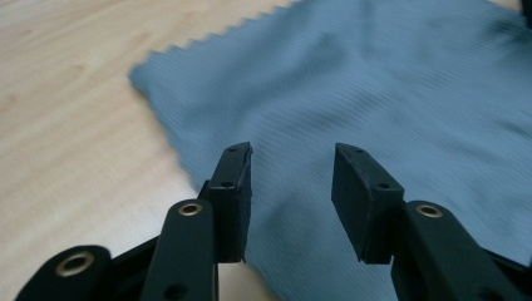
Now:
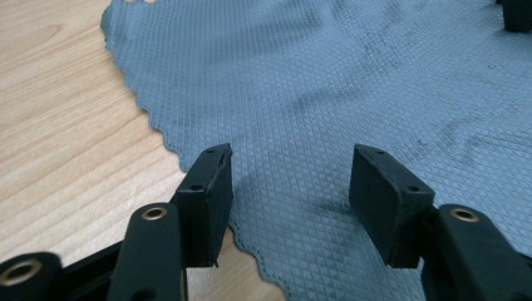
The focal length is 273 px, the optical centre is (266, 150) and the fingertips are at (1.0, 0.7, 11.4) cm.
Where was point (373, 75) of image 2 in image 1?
[391, 98]
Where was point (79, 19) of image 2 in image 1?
[99, 59]
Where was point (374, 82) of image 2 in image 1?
[391, 104]
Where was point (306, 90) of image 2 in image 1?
[326, 113]
